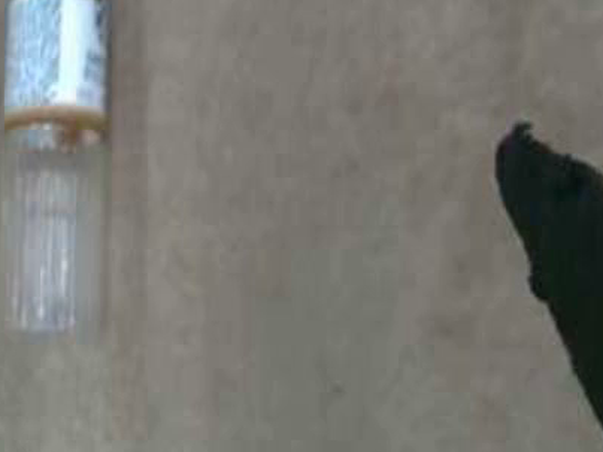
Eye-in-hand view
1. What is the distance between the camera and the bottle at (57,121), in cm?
34.1cm
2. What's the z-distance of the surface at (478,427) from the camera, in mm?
379mm
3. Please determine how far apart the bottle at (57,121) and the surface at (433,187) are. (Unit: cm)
19.1cm
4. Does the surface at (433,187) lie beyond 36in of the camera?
Nope
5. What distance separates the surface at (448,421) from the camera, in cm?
37.9cm
